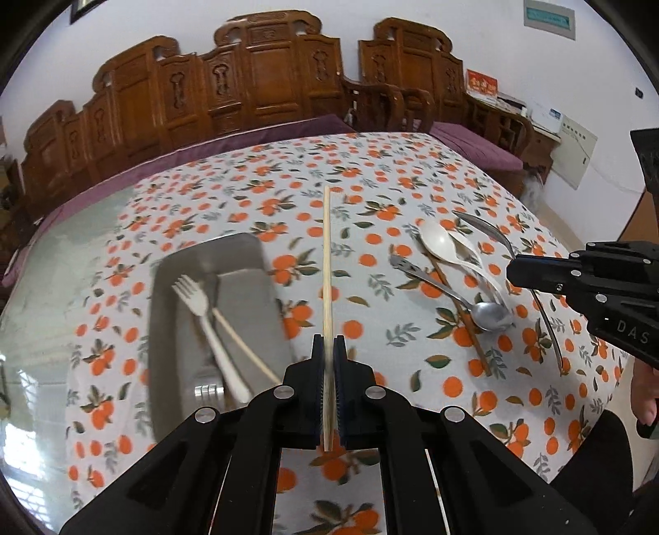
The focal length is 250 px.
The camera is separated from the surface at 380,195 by 40.1 cm.
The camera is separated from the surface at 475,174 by 48.7 cm.
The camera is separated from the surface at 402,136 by 62.5 cm.
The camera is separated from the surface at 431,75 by 102.3 cm.
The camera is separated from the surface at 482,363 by 21.4 cm.
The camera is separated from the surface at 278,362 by 22.0 cm.
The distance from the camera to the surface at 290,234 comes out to 33.3 cm.
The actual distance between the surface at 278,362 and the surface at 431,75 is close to 163.2 cm.
